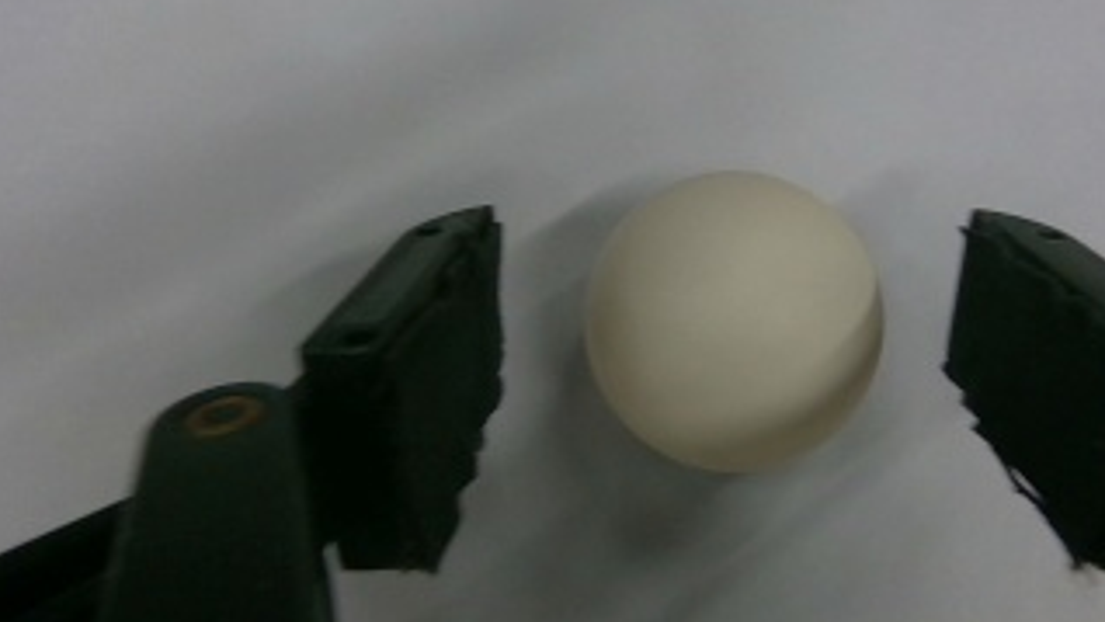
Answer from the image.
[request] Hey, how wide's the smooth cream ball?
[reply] ~1.5in
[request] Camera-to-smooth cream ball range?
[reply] ~3.5in
